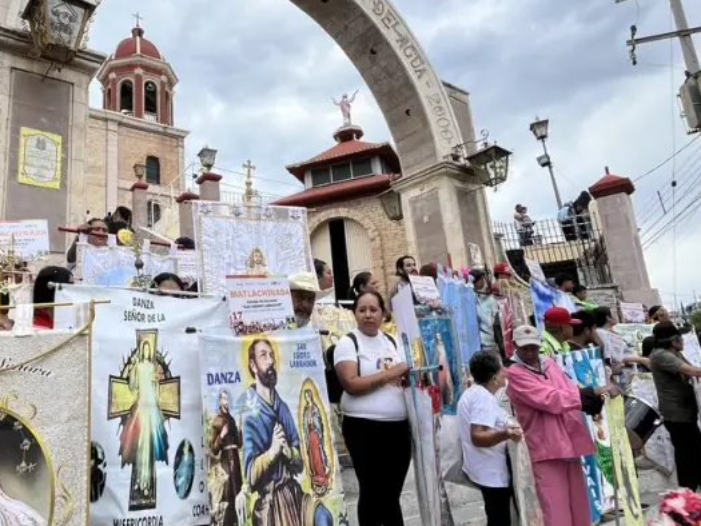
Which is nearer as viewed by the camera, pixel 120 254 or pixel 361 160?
pixel 120 254

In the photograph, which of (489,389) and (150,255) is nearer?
(489,389)

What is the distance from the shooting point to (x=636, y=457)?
783 centimetres

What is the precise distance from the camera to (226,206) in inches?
197

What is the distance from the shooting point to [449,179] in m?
11.8

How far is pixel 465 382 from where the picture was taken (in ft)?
19.7

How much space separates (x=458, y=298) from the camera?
6569 mm

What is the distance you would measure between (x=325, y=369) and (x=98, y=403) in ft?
4.81

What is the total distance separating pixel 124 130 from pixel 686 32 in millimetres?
25085

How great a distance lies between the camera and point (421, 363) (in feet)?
13.4

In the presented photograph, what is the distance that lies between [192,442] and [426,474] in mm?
1411

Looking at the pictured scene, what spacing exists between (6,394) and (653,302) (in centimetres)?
1316

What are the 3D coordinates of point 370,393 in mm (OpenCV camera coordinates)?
(88, 798, 3482)

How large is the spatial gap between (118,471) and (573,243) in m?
19.2

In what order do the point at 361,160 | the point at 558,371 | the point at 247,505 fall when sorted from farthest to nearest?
the point at 361,160, the point at 558,371, the point at 247,505

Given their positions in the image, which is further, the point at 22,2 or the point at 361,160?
the point at 361,160

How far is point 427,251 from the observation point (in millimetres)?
12068

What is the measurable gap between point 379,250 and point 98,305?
1603 cm

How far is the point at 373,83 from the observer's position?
12153 millimetres

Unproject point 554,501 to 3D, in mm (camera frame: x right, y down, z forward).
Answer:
(1364, 1666, 4250)

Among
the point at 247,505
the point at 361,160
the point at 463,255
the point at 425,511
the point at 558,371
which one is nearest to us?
the point at 247,505

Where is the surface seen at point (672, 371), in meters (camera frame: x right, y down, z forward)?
(2.83, 0.99, 5.76)

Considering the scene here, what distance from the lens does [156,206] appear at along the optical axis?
29305 mm
